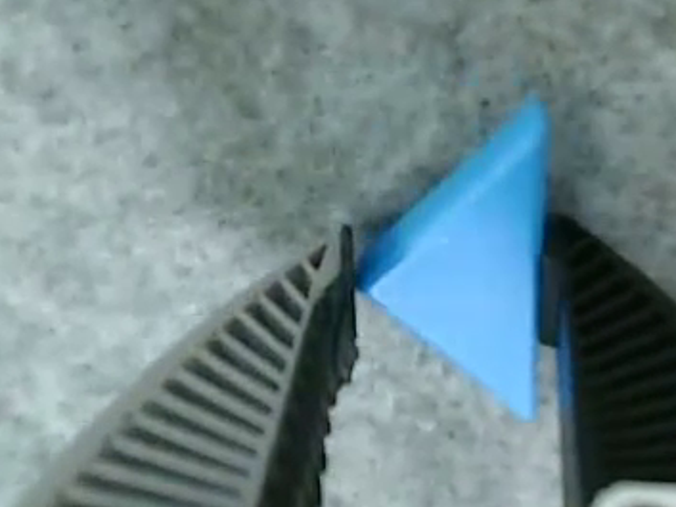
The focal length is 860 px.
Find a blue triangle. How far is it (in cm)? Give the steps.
Location: (450, 270)
Endpoints: (368, 250), (536, 258)
Size in the image = sqrt((536 - 368)^2 + (258 - 250)^2) = 168 px
Real size ≈ 2.3 cm
Depth = focal length * real size / size in the image = 860 * 2.3 / 168 = 11.8 cm
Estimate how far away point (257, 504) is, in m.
0.079
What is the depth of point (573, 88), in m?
0.111
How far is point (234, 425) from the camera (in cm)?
8.8
